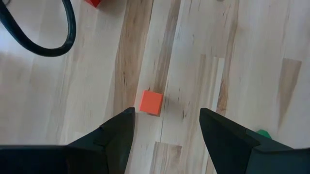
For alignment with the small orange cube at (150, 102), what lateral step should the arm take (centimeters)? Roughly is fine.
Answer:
Roughly 2 centimeters left for the small orange cube at (150, 102).
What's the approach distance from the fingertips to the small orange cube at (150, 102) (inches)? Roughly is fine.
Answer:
That'd be 4 inches.
